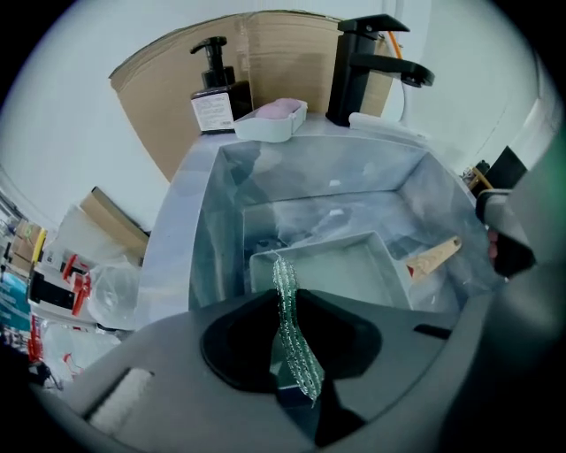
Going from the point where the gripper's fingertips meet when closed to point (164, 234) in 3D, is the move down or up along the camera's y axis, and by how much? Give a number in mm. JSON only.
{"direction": "up", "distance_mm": 46}

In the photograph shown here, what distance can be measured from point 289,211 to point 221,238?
15.2 centimetres

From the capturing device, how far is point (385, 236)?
8.92 inches

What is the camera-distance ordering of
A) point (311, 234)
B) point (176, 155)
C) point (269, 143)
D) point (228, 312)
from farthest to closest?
point (176, 155)
point (311, 234)
point (269, 143)
point (228, 312)

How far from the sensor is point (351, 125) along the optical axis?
175mm

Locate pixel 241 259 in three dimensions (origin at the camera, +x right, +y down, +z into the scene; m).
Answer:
(-0.066, 0.054, 0.198)

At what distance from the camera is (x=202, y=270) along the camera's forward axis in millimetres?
86

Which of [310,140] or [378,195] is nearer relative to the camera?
[310,140]

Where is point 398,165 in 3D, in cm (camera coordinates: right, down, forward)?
(24.0, -12.8, 21.7)

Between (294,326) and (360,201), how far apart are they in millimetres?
278

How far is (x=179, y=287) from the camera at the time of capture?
6.7cm

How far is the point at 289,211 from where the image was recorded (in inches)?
10.23

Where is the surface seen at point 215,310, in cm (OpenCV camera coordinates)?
(-4.0, 4.9, 6.4)

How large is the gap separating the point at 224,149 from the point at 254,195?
10.1cm

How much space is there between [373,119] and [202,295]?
0.317m

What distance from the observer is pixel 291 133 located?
15.2cm

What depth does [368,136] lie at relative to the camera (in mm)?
170

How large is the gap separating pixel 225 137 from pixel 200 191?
0.360 ft

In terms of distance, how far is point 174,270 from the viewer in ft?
0.238

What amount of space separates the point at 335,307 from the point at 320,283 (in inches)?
4.94

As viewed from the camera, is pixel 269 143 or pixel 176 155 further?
pixel 176 155

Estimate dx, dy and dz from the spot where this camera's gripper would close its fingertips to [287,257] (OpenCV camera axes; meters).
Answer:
(-0.003, -0.007, 0.082)

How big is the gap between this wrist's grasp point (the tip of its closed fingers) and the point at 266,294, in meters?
0.027

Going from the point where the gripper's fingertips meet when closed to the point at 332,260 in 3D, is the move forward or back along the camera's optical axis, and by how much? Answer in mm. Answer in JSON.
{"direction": "forward", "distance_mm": 92}

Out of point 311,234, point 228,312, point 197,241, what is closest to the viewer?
point 228,312

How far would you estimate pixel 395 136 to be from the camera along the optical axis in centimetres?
18.5

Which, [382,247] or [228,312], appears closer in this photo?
[228,312]
